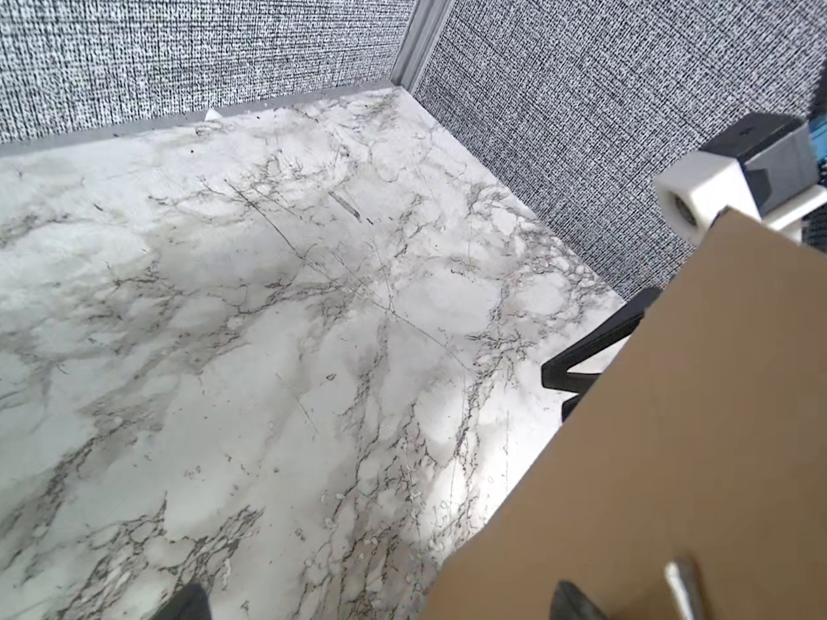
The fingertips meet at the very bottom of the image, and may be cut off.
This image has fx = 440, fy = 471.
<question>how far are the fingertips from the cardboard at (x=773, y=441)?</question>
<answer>8.4 centimeters</answer>
